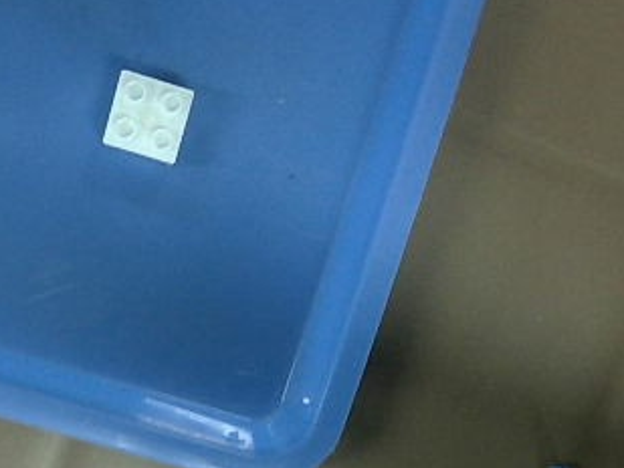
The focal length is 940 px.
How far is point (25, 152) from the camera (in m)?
0.41
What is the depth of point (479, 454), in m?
0.45
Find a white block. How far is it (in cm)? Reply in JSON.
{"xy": [150, 109], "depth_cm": 39.8}
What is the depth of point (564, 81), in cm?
42.7
